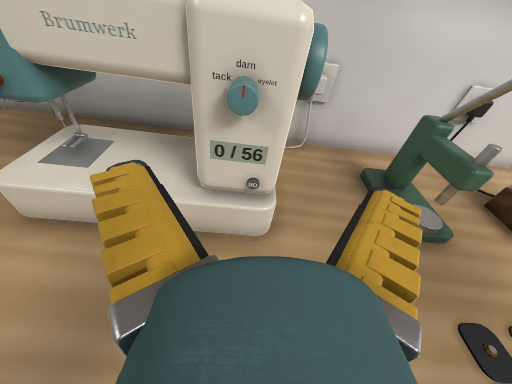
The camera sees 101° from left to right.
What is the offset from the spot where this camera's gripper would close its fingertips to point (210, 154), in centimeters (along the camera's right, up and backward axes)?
(-5.8, 4.9, -14.1)

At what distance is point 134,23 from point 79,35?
5.5 cm

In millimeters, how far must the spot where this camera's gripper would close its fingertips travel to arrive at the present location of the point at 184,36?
176

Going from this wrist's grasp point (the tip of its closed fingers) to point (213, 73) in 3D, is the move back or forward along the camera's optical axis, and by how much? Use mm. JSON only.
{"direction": "forward", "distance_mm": 81}

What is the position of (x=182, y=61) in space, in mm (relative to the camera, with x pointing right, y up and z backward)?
(-72, 128, -206)

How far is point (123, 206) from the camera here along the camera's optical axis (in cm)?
7.6

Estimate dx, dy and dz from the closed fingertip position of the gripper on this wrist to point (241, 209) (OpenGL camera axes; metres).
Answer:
(-0.023, -0.022, -0.180)

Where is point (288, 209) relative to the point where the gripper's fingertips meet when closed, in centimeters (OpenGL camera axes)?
(6.0, -3.1, -28.3)

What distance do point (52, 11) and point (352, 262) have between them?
0.296 m

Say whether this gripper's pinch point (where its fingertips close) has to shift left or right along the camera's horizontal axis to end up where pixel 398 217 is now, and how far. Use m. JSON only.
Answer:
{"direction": "right", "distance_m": 0.060}

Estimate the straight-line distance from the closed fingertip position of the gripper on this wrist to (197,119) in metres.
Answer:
0.158

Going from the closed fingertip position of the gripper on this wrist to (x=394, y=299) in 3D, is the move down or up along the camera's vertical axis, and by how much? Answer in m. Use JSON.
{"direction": "down", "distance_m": 0.028}

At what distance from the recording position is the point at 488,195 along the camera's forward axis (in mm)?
523

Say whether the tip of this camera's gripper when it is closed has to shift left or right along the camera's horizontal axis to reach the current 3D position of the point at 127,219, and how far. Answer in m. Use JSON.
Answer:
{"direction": "left", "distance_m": 0.045}

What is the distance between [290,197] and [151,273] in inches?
15.07

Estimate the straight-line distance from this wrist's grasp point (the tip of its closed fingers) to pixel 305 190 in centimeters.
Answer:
34.7

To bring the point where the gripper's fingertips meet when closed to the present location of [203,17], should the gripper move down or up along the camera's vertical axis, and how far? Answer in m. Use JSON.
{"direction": "up", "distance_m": 0.145}

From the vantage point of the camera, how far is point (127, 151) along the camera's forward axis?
354 mm

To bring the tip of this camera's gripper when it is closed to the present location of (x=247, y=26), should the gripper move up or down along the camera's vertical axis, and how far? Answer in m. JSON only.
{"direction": "up", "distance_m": 0.141}

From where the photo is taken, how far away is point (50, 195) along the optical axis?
282mm
